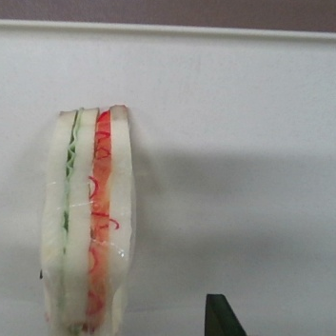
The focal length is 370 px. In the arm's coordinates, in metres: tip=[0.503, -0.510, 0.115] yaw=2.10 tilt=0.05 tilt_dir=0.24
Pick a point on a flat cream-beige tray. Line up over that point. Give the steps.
Flat cream-beige tray: pixel (278, 137)
Where the gripper would land: (103, 275)
Error right in the picture ≈ 0.117 m
Error up in the picture ≈ 0.059 m
Picture right, in the arm's axes = (cos(yaw), sin(yaw)) = (cos(2.10), sin(2.10)) = (-0.505, 0.863)
Picture up, in the arm's axes = (-sin(yaw), cos(yaw)) = (-0.863, -0.505)
Move = error right × picture right + error up × picture up = 0.117 × (-0.505, 0.863) + 0.059 × (-0.863, -0.505) = (-0.110, 0.071) m
New position = tip + move = (0.503, -0.510) + (-0.110, 0.071) = (0.393, -0.439) m
Distance to move = √((-0.110)² + 0.071²) = 0.131 m
Already lined up (within 0.02 m)? 0.131 ≥ 0.02, so no
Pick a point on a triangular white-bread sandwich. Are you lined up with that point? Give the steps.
Triangular white-bread sandwich: pixel (88, 232)
Where the gripper would land: (103, 275)
Error right in the picture ≈ -0.008 m
Error up in the picture ≈ 0.016 m
Picture right, in the arm's axes = (cos(yaw), sin(yaw)) = (cos(2.10), sin(2.10)) = (-0.505, 0.863)
Picture up, in the arm's axes = (-sin(yaw), cos(yaw)) = (-0.863, -0.505)
Move = error right × picture right + error up × picture up = -0.008 × (-0.505, 0.863) + 0.016 × (-0.863, -0.505) = (-0.010, -0.015) m
New position = tip + move = (0.503, -0.510) + (-0.010, -0.015) = (0.493, -0.525) m
Distance to move = √((-0.010)² + (-0.015)²) = 0.018 m
Lined up (within 0.02 m)? 0.018 < 0.02, so yes
